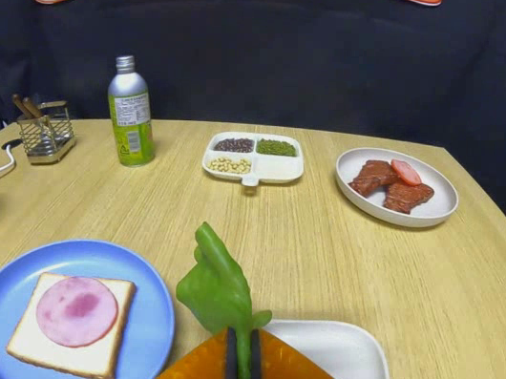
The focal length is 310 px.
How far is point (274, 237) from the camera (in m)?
0.365
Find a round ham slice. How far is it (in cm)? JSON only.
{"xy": [76, 311], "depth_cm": 22.7}
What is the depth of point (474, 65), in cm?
51.9
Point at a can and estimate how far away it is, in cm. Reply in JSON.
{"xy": [130, 113], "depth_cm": 43.2}
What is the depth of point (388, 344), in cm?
24.3
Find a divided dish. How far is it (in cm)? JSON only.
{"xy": [256, 157], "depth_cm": 49.6}
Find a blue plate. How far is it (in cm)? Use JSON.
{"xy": [8, 327], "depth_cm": 20.8}
